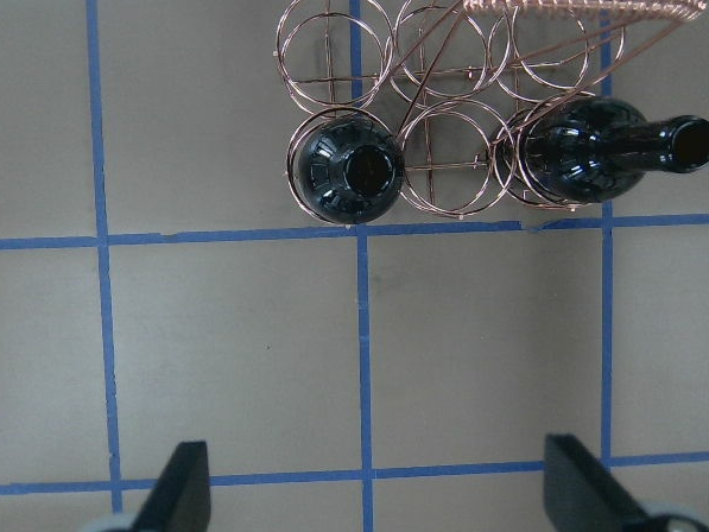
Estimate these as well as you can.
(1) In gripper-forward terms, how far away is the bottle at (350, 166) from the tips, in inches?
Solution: 4.5 inches
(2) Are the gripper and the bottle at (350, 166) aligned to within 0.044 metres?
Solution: No
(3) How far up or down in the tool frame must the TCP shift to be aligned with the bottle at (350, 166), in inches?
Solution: 3.4 inches up
